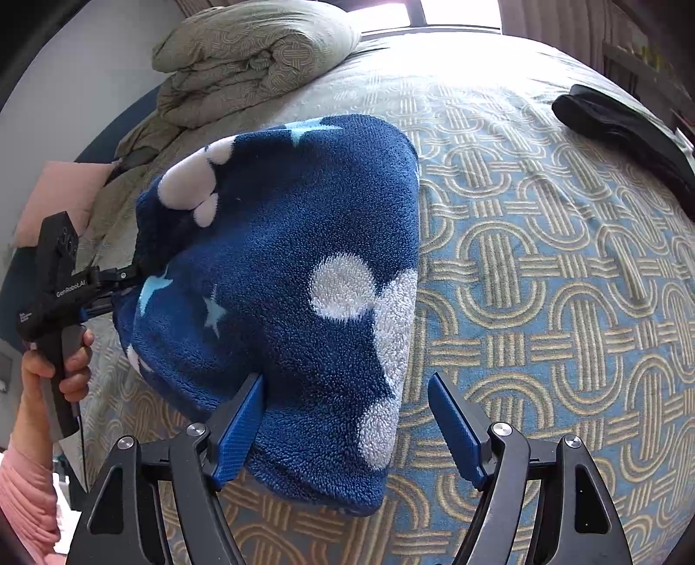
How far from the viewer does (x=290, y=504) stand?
13.8 centimetres

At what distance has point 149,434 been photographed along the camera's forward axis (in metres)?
0.198

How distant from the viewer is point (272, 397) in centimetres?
11.4

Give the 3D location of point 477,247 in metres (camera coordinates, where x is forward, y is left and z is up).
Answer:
(0.178, -0.095, 0.042)

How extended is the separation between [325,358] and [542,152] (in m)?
0.303

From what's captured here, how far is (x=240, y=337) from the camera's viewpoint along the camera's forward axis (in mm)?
126

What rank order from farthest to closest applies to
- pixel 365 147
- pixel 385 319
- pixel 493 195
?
pixel 493 195 → pixel 365 147 → pixel 385 319

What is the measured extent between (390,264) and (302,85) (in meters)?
0.708

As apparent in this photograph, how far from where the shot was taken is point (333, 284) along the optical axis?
0.124 metres

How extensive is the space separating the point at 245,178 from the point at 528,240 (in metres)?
0.214

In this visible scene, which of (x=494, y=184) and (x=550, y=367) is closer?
(x=550, y=367)

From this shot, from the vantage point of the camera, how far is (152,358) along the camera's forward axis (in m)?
0.137

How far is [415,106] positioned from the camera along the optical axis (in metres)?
0.308

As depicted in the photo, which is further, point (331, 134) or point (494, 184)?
point (494, 184)

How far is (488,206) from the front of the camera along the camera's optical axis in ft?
0.627

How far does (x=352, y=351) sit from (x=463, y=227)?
0.143 meters

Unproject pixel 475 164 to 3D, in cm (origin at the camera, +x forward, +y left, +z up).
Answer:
(21.7, -12.6, 13.9)
